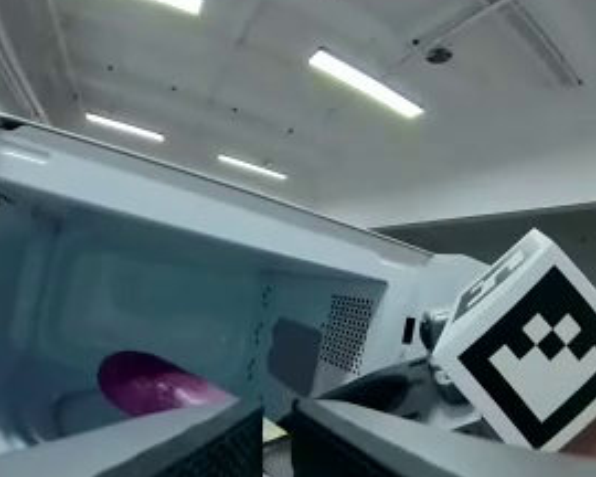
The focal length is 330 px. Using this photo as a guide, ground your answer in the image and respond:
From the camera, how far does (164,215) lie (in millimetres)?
189

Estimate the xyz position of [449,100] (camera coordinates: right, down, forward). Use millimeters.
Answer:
(1867, -1695, 3780)

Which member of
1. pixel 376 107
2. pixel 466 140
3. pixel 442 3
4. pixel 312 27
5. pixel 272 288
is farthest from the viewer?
pixel 376 107

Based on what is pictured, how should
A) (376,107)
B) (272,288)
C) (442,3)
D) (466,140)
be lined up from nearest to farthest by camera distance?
1. (272,288)
2. (442,3)
3. (466,140)
4. (376,107)

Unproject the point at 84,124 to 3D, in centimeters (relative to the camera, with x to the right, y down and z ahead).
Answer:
(-370.9, -202.2, 505.2)

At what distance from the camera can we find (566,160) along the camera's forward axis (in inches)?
109.51

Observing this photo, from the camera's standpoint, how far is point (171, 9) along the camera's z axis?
3.111 meters

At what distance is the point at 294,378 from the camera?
347 mm

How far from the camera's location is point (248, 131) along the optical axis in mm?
5744

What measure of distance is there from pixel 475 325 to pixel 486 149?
13.784 ft

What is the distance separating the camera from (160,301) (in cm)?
43.4

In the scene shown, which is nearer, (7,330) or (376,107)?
(7,330)

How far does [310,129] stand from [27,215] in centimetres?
541.7

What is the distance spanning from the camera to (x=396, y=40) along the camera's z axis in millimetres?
3144

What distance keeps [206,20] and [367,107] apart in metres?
2.373

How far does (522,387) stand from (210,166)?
611.7cm

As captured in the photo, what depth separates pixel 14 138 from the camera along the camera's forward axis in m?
0.147

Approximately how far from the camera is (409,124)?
461.1cm

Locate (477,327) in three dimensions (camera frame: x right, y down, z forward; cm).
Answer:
(7.0, 3.5, 12.0)

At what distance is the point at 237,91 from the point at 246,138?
1.402 meters

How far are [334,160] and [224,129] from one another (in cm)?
210.2

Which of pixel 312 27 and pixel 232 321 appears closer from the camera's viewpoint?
pixel 232 321

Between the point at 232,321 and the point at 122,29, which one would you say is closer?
the point at 232,321
